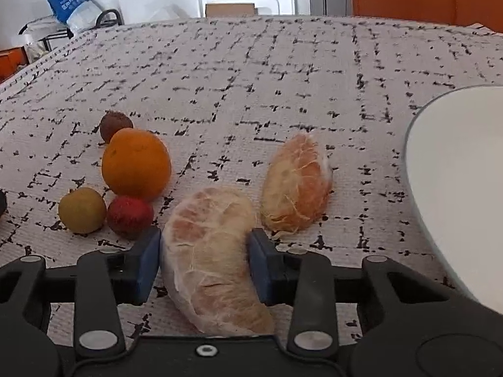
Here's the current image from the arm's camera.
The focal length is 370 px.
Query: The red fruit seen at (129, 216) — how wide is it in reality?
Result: approximately 2.3 cm
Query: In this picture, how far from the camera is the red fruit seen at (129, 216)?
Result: approximately 17.8 cm
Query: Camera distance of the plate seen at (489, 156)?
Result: approximately 17.2 cm
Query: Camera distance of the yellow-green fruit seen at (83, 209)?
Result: approximately 18.4 cm
